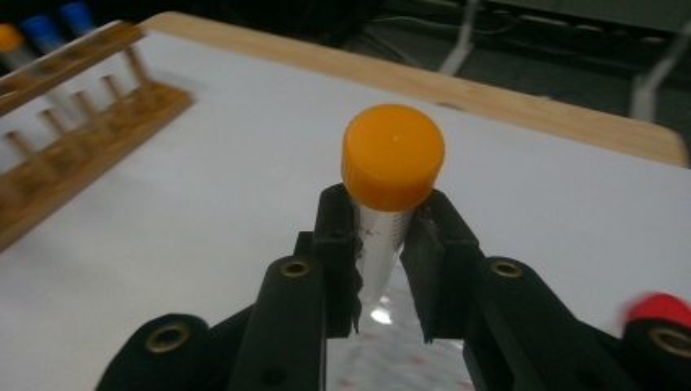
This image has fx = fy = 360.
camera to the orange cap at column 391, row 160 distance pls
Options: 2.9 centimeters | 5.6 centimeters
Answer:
5.6 centimeters
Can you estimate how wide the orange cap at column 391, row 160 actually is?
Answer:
1.6 centimeters
